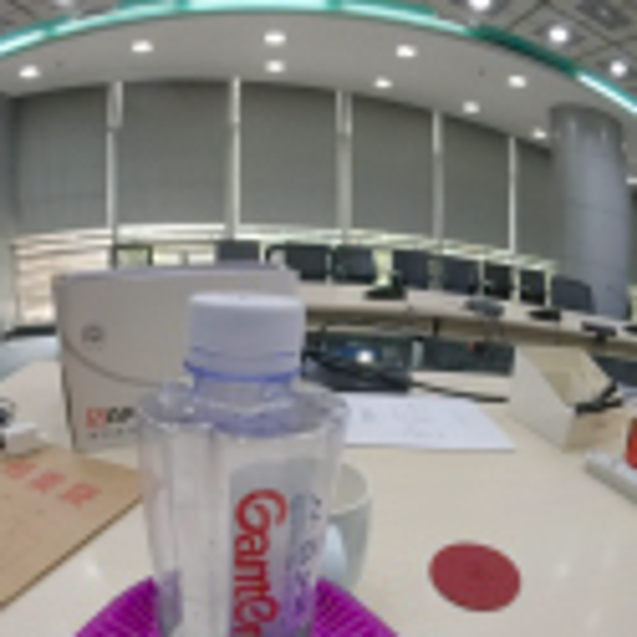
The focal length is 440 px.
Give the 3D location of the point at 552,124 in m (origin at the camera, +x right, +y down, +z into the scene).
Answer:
(2.780, -2.351, 4.176)

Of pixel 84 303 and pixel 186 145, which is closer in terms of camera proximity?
pixel 84 303

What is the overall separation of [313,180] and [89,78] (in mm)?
2938

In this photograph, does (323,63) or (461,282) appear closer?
(323,63)

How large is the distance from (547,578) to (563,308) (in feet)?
11.980

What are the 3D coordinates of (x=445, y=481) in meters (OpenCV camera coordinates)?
(0.159, 0.186, 0.496)

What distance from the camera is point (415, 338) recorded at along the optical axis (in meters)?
2.213

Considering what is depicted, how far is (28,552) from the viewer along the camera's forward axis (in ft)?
0.935

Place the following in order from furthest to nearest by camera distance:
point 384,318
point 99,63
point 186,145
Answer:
point 186,145, point 99,63, point 384,318

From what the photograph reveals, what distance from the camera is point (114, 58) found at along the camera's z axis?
361.0cm

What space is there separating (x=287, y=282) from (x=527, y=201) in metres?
6.825

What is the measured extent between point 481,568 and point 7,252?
5.280m

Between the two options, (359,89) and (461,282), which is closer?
(359,89)

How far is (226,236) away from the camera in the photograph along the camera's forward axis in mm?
5138

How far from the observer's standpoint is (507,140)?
19.547 ft

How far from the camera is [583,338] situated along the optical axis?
2078 millimetres

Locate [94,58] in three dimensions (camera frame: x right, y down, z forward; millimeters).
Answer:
(-2024, -2779, 3490)

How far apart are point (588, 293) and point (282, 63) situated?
3722 mm

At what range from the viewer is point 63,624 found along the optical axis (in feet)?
0.730

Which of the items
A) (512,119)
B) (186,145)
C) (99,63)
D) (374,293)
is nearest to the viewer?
(374,293)

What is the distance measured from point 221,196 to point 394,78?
2.505 meters

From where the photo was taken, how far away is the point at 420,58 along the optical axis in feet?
12.467

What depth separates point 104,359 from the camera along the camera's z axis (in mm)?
485
